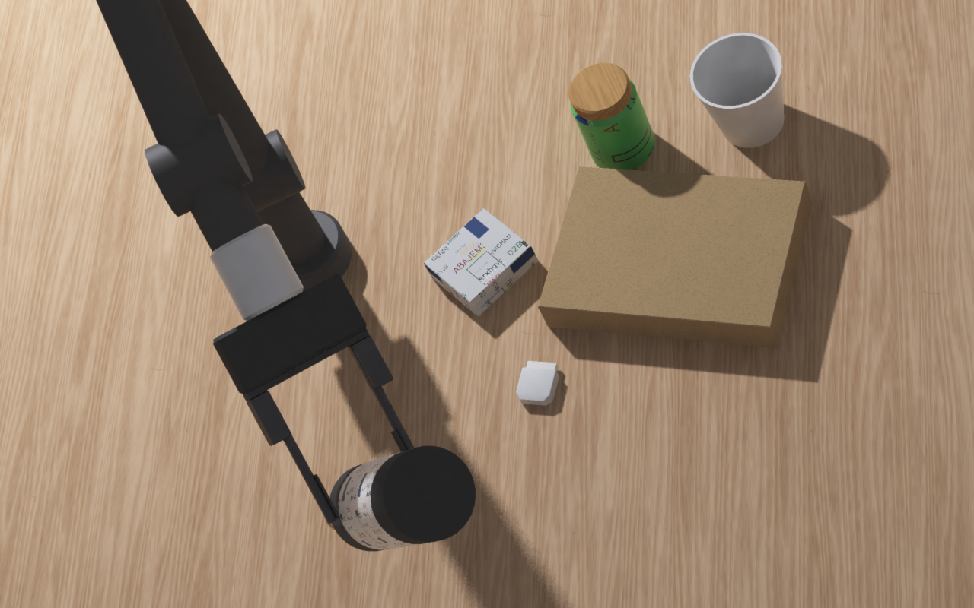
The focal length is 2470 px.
Where along the depth axis is the jar @ (611,117), counting from the camera? I need it in meters.
approx. 2.35 metres

What's the distance to the bottle @ (403,499) from the camera position? I need it in meters.
approx. 1.94 metres

How far is the plug @ (538,383) from me, looking through this camera? I need it in meters.
approx. 2.32 metres

Estimate the distance between the camera and the cup @ (741,87). I need it in meters.
approx. 2.42 metres

How far does the surface at (574,445) lie from the point of view of this shot? I need it in meters.
approx. 2.29 metres

If I'm looking through this camera, how far away is the surface at (787,276)? I need it in meters.
approx. 2.29 metres

Tell me how far into the scene the surface at (780,296) sits, measured from the camera. I need it in meters.
approx. 2.27 metres

